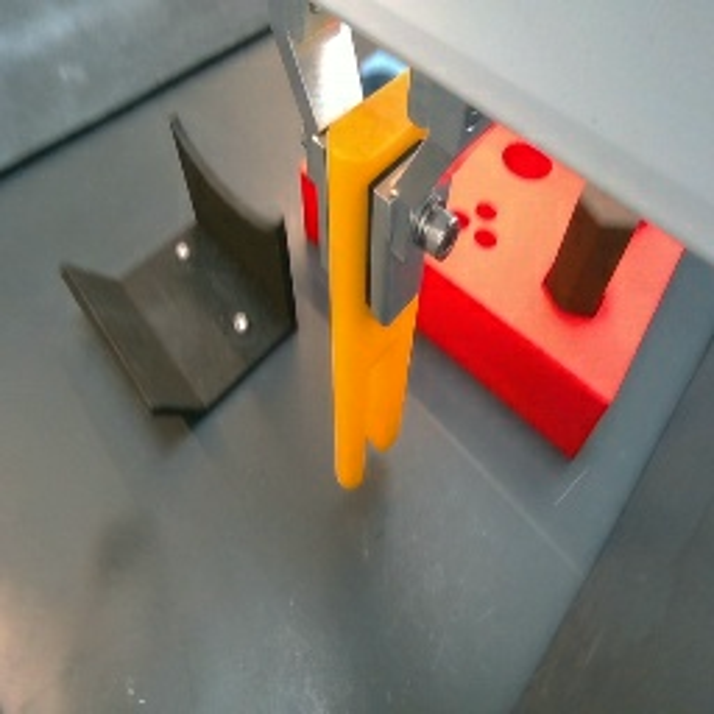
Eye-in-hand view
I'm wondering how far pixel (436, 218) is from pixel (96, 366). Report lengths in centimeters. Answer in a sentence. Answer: Measured in 3D, the distance from pixel (96, 366) to pixel (436, 218) is 26.9cm.
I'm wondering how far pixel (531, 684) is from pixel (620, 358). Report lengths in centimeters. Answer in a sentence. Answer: Measured in 3D, the distance from pixel (620, 358) to pixel (531, 684) is 13.5cm.
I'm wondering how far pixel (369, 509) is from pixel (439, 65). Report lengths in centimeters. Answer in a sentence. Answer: Measured in 3D, the distance from pixel (439, 65) to pixel (369, 509) is 20.0cm.
